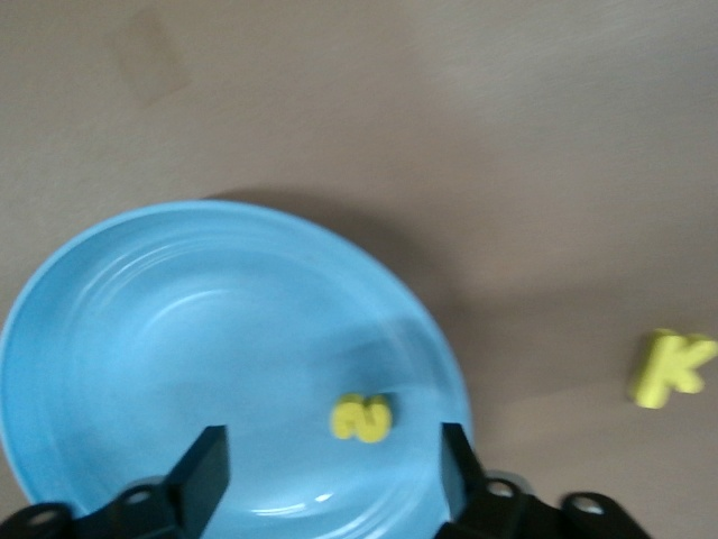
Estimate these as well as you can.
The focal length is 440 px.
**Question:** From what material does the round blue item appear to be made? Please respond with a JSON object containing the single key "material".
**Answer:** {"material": "plastic"}

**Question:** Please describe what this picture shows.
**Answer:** The picture shows a blue plate with a small yellow piece on it, a yellow letter K on the beige surface to its right, and two black gripper fingers at the bottom edge.

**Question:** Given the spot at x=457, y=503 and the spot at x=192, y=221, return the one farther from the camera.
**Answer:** the spot at x=192, y=221

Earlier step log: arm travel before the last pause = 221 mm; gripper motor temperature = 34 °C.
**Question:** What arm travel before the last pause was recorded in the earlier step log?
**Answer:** 221 mm

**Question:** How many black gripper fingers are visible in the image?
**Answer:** Two black gripper fingers are visible.

